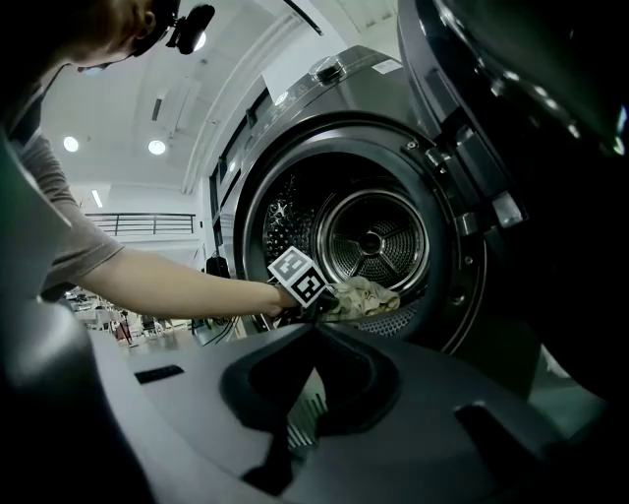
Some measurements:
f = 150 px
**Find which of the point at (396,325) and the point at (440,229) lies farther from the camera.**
the point at (396,325)

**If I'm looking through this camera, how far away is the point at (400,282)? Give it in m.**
~0.550 m

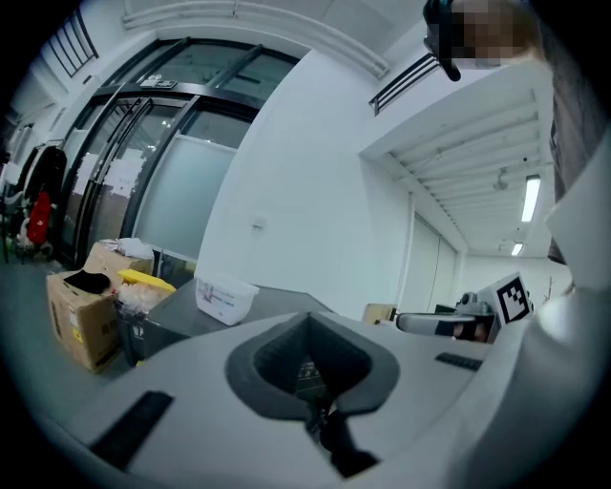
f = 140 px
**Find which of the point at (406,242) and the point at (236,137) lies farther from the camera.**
the point at (406,242)

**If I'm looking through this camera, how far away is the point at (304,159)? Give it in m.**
~1.227 m

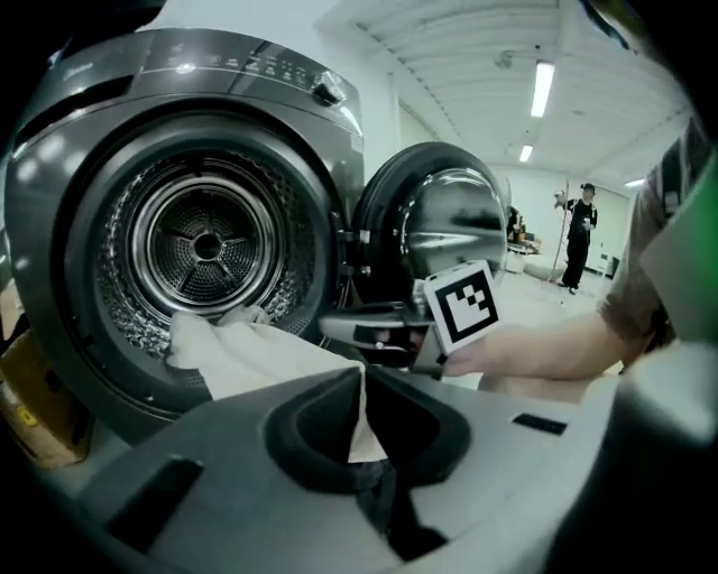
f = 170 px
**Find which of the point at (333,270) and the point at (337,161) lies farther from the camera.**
the point at (333,270)

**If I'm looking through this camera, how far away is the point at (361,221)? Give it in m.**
~0.290 m

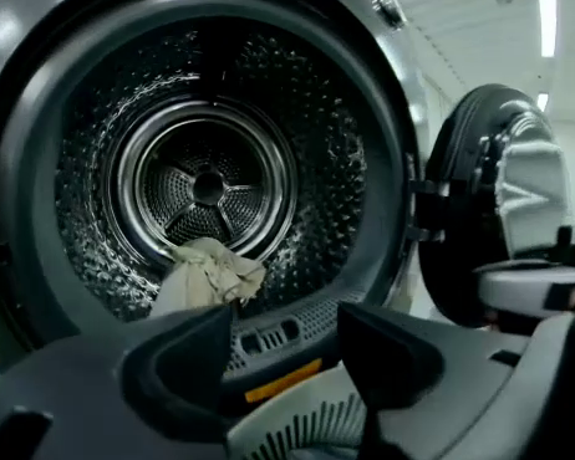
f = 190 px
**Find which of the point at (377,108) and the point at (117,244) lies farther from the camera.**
the point at (117,244)

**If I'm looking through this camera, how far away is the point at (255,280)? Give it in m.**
~0.418 m

